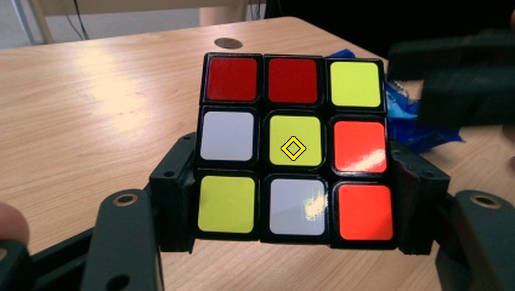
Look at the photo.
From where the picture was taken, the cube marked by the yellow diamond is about 9cm away.
